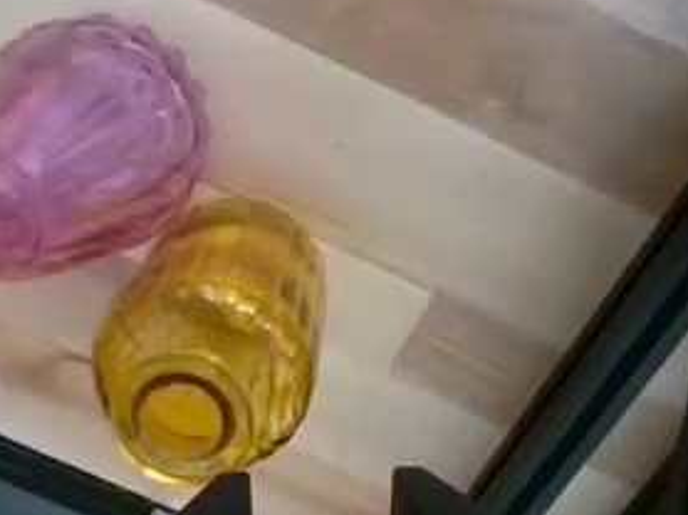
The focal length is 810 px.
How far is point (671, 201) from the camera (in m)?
0.25
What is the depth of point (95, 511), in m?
0.33
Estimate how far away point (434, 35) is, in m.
0.24
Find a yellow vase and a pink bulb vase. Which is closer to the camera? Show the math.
Yellow vase: pixel (209, 350), depth ≈ 19.7 cm
Pink bulb vase: pixel (13, 179), depth ≈ 17.5 cm
Compare the depths: 17.5 < 19.7
Answer: pink bulb vase
